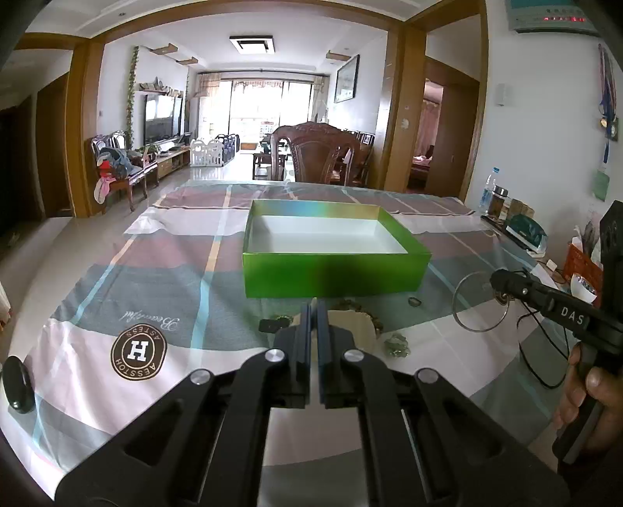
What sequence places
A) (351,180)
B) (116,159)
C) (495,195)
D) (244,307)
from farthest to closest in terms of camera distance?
(116,159)
(351,180)
(495,195)
(244,307)

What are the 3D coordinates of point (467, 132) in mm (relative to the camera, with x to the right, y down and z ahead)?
(2092, -1543, 2456)

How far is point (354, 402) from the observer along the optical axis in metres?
0.066

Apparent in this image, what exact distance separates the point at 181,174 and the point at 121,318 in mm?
4393

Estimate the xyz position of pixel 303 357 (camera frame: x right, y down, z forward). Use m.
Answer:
(-0.003, 0.041, 0.083)

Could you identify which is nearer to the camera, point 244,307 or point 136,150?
point 244,307

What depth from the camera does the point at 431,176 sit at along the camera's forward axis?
319.0 centimetres

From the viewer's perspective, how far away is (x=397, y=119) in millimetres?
2056

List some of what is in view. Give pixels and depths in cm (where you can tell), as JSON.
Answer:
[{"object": "large thin hoop", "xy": [479, 302]}, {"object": "green box", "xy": [331, 273], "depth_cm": 31.5}, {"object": "counter", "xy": [117, 280], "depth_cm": 29.1}]

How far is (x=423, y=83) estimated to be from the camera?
183.8cm

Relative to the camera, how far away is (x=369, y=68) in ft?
8.883

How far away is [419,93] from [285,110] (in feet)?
13.545

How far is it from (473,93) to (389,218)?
3.297m

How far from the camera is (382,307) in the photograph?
332mm

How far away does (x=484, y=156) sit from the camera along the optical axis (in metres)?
1.022

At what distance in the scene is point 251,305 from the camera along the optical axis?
1.000 feet

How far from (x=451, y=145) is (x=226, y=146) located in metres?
4.268

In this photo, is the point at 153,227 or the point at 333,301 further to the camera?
the point at 153,227
